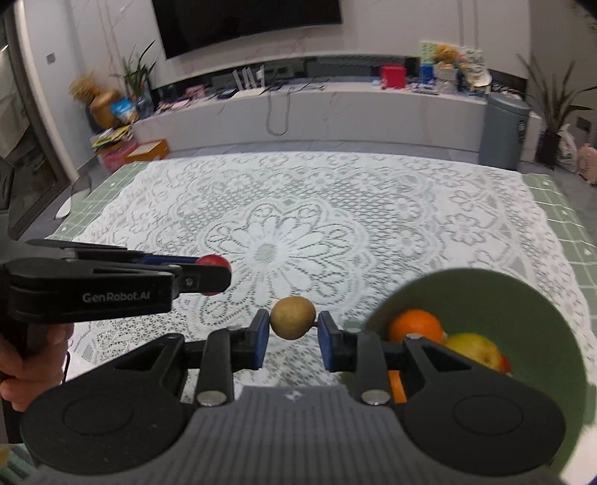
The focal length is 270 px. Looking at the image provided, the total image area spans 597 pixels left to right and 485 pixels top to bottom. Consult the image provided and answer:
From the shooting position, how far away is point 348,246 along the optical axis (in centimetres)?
34.5

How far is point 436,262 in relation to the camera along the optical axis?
12.00 inches

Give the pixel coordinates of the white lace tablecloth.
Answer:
[284, 208]

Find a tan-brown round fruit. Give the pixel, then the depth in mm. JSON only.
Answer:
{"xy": [293, 317], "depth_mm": 137}

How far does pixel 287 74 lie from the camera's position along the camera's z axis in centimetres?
152.8

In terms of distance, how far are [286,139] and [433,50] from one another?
3.501 feet

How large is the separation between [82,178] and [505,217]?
6.114 ft

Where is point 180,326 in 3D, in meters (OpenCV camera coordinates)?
(-0.128, 0.086, 0.292)

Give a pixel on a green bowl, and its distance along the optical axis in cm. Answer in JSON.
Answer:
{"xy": [523, 298], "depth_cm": 17.2}

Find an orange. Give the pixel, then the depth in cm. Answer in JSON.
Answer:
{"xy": [413, 325], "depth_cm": 18.1}

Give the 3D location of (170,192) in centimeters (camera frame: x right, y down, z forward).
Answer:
(-25.2, -11.9, 52.5)

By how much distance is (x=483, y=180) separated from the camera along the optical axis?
0.412 metres

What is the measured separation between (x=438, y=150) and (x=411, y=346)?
1590 mm

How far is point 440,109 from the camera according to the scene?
3.947 feet

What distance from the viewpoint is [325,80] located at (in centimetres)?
152.1

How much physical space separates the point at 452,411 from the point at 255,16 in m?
1.835

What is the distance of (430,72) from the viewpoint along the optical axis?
1244 mm

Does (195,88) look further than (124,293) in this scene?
Yes

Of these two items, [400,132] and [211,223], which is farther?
[400,132]

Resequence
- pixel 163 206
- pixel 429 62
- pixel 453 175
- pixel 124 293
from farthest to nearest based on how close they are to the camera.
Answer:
pixel 429 62 > pixel 163 206 > pixel 453 175 > pixel 124 293

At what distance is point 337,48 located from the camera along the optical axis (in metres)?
1.333
